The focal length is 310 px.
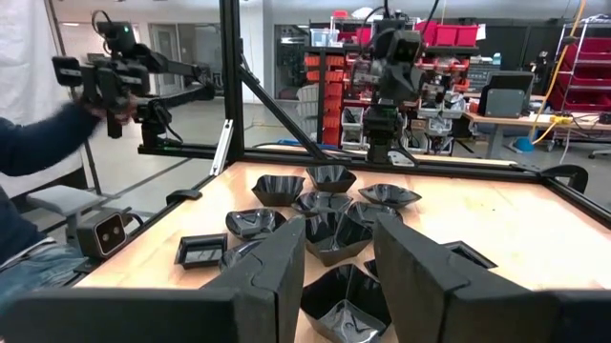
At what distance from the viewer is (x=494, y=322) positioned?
4.7cm

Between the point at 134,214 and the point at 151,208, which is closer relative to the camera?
the point at 134,214

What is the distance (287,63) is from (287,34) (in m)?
0.418

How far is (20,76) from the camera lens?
7.091 ft

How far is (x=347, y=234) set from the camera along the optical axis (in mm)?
445

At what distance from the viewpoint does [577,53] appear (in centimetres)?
342.4

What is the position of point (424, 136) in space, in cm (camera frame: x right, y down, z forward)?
(90.2, -28.9, 240.4)

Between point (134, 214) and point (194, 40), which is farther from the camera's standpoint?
point (194, 40)

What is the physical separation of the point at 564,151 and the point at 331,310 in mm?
4357

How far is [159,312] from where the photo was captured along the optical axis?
0.036m

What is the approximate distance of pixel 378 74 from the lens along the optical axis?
54.5cm

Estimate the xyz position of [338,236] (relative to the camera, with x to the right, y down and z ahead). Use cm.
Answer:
(4.5, 9.1, 45.3)

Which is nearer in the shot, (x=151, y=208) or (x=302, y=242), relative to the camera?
(x=302, y=242)

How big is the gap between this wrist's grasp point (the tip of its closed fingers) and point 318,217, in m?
0.365

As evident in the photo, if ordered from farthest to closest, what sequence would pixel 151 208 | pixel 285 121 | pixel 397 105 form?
pixel 151 208, pixel 285 121, pixel 397 105

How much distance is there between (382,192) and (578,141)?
445.8cm

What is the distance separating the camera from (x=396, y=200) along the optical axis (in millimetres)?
564

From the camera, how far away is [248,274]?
64 millimetres

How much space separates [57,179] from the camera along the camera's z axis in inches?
100.59

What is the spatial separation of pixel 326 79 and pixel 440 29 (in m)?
1.188

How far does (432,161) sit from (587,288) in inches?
17.97

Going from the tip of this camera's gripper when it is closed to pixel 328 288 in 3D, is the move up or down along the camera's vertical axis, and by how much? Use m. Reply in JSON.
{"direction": "down", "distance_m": 0.103}

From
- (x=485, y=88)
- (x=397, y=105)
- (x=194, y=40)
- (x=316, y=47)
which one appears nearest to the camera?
(x=397, y=105)

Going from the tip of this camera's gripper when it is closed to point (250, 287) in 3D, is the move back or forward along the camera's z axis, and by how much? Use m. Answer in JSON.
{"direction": "back", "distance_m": 0.050}

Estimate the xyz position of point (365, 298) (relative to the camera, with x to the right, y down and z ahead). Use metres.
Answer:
(0.061, 0.131, 0.327)

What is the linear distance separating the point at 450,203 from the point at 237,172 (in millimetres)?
460

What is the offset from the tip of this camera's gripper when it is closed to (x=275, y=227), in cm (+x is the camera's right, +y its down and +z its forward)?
(-5.8, 6.0, 35.3)
